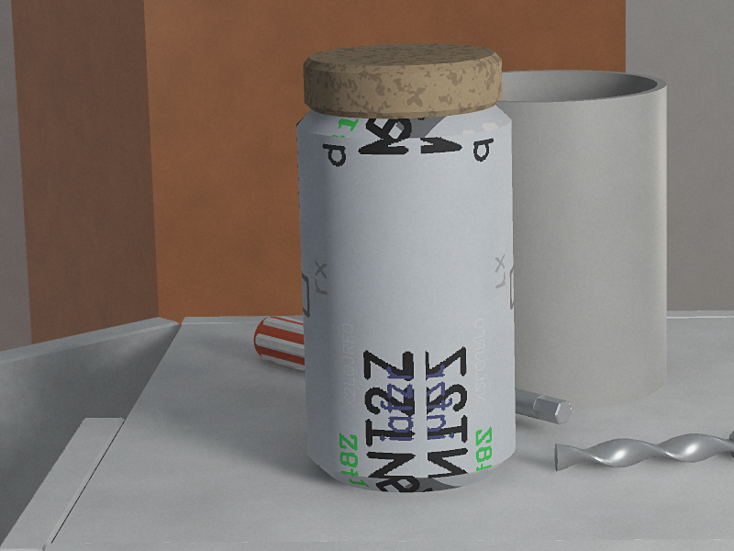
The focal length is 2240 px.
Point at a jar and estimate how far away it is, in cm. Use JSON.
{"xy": [406, 265], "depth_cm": 63.7}
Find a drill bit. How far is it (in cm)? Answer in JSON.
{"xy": [644, 451], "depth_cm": 67.4}
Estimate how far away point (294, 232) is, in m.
2.55
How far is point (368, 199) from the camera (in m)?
0.64
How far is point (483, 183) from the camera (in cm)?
64.1
